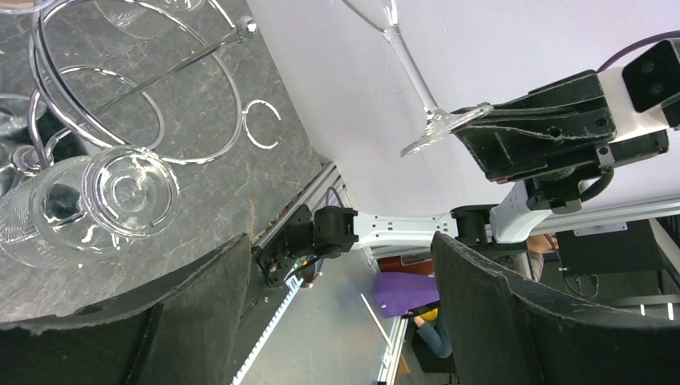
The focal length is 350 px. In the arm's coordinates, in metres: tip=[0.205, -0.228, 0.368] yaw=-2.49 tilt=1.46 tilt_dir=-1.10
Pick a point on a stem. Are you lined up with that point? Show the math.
Stem: at (393, 34)
Going straight down, the gripper lands at: (11, 310)
Error right in the image ≈ 0.040 m
Error up in the image ≈ 0.159 m
Image right, in the arm's axes = (cos(yaw), sin(yaw)) = (cos(-2.49), sin(-2.49)) = (-0.795, -0.606)
Image up, in the arm's axes = (-sin(yaw), cos(yaw)) = (0.606, -0.795)
Move = error right · image right + error up · image up = 0.040 · (-0.795, -0.606) + 0.159 · (0.606, -0.795) = (0.065, -0.151) m
Target = tip + move = (0.205, -0.228) + (0.065, -0.151) = (0.270, -0.379) m
Distance to move = √(0.065² + (-0.151)²) = 0.164 m
Lined up (within 0.02 m)? 0.164 ≥ 0.02, so no
